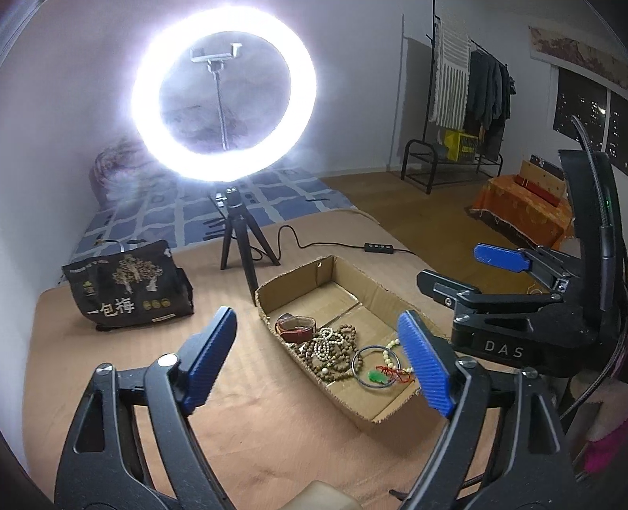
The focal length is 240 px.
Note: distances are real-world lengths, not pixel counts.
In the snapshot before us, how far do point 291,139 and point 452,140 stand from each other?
6.717 feet

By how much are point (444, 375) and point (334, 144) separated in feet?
6.308

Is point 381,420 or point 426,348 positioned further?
point 381,420

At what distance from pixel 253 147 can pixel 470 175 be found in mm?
2879

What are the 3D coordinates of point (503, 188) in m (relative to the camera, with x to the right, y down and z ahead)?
(1.239, -0.422, 1.190)

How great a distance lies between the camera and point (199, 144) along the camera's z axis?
0.295 m

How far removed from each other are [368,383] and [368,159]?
6.565 feet

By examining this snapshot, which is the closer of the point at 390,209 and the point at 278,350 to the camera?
the point at 278,350

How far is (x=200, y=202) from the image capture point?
787mm

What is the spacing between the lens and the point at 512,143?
6.282 feet

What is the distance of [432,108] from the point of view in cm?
146.9

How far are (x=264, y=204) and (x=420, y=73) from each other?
81.64 inches

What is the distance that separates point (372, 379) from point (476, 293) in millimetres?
234

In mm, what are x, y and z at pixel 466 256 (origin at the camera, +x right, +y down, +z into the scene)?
(799, 16, 1102)

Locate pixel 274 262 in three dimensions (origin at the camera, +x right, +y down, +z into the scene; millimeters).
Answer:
(-84, 15, 509)

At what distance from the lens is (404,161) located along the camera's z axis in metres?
1.841

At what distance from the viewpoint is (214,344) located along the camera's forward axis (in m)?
0.088

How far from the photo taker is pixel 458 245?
3.893 feet

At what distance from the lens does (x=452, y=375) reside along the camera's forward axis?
67 mm

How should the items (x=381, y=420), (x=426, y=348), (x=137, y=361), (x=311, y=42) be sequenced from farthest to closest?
(x=311, y=42) → (x=137, y=361) → (x=381, y=420) → (x=426, y=348)

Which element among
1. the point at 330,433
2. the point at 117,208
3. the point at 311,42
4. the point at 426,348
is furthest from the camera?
the point at 311,42

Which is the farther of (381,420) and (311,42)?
(311,42)

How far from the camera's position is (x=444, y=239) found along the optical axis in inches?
48.36
